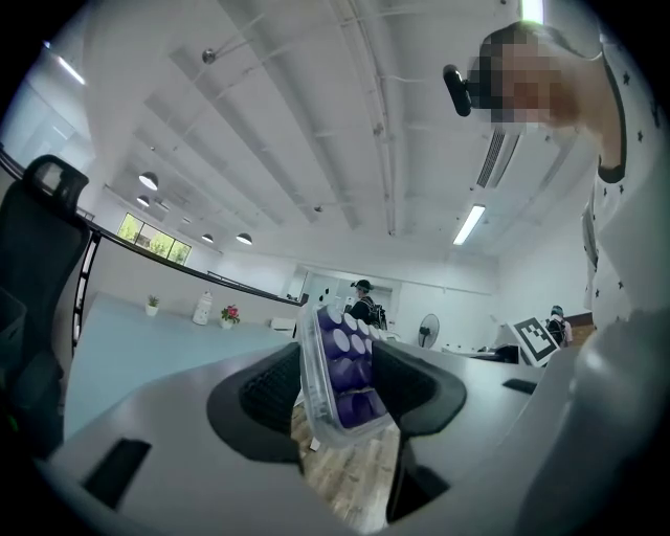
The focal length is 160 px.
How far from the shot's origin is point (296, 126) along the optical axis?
206.6cm

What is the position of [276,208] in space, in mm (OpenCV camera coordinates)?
(-1820, -1755, 4598)

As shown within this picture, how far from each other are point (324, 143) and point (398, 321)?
4.050 meters

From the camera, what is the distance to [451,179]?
7.072 ft

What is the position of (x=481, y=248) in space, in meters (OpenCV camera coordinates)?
(3.552, -0.404, 3.046)

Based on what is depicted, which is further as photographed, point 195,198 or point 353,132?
point 195,198

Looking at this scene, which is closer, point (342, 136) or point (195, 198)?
point (342, 136)

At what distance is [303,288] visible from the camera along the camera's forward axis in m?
5.463

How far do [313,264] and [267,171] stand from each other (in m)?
2.763

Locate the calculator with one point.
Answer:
(342, 378)

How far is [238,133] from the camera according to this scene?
7.316 feet

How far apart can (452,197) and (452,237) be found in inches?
53.51

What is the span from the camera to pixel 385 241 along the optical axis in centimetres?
417.2

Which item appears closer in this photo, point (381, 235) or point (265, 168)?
point (265, 168)

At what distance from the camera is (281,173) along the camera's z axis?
3380mm

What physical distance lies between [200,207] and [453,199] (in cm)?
744.2

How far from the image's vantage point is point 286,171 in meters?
3.270

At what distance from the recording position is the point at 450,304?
316.8 cm
